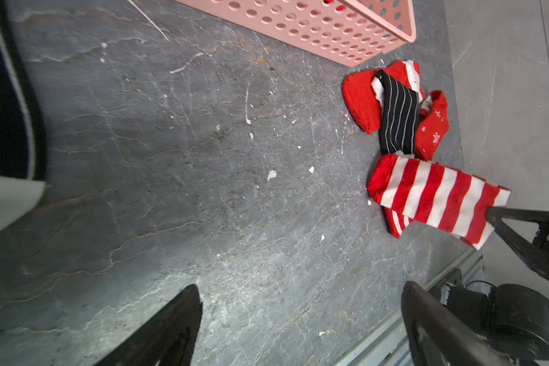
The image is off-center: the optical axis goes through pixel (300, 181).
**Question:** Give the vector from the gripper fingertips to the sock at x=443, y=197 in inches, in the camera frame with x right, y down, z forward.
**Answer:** 6.9, -1.0, 6.8

